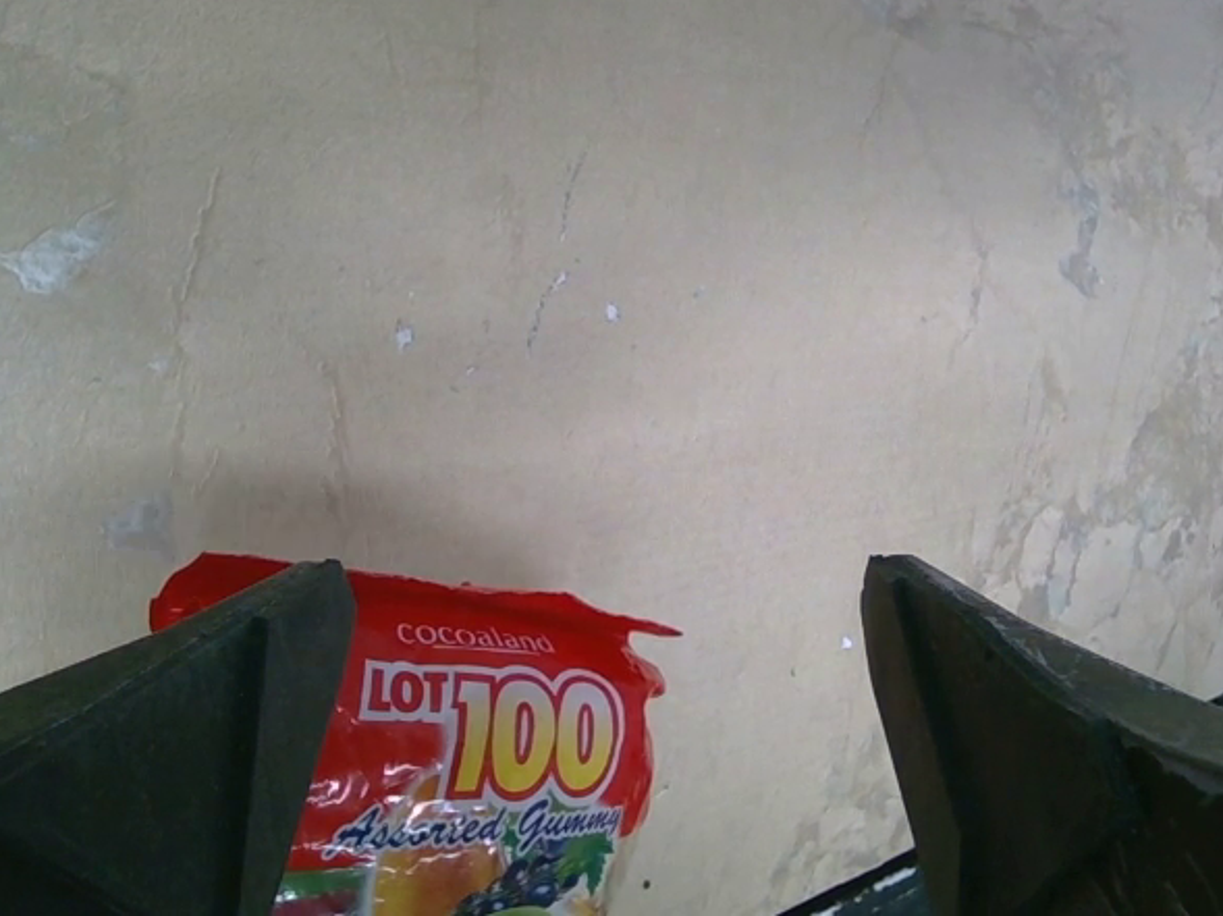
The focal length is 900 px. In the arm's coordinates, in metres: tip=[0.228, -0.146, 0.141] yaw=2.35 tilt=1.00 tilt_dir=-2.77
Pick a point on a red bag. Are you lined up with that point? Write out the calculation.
Red bag: at (474, 813)
Spot straight below the gripper: (384, 529)
Offset right in the image: about -0.003 m
Offset up in the image: about -0.054 m
Image right, in the arm's axes = (cos(yaw), sin(yaw)) = (cos(2.35), sin(2.35)) = (-0.703, 0.711)
Image up, in the arm's axes = (-sin(yaw), cos(yaw)) = (-0.711, -0.703)
Move = offset right * image right + offset up * image up = -0.003 * (-0.703, 0.711) + (-0.054) * (-0.711, -0.703) = (0.041, 0.036) m
New position = tip + move = (0.228, -0.146) + (0.041, 0.036) = (0.269, -0.110) m
Length of the move = sqrt(0.041^2 + 0.036^2) = 0.055 m
Lined up (within 0.02 m)? 0.055 >= 0.02, so no
